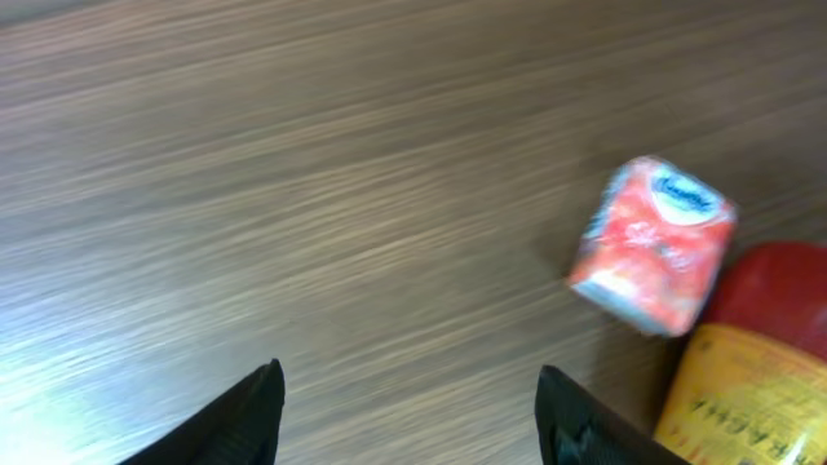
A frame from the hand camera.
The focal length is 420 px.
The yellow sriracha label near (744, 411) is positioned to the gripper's right.
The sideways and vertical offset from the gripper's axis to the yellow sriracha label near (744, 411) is 135 millimetres right and 64 millimetres down.
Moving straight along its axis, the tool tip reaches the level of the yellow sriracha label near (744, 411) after 51 millimetres.
